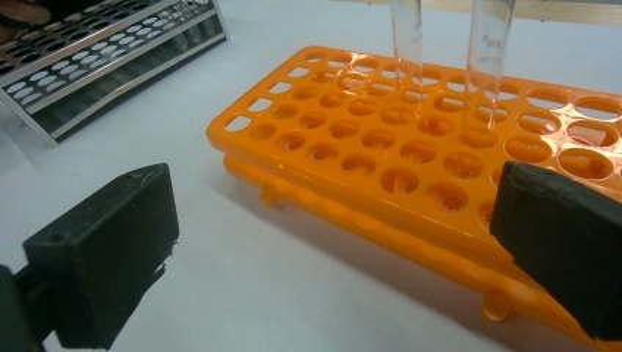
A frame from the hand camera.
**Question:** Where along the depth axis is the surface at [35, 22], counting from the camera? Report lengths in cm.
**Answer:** 35.2cm

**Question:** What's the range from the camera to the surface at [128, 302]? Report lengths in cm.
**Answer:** 6.7cm

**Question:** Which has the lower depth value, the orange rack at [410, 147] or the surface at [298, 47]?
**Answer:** the orange rack at [410, 147]

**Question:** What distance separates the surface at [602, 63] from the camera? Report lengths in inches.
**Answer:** 10.2in

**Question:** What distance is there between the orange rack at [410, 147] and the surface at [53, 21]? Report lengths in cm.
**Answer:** 42.5cm

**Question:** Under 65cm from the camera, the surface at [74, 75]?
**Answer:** yes

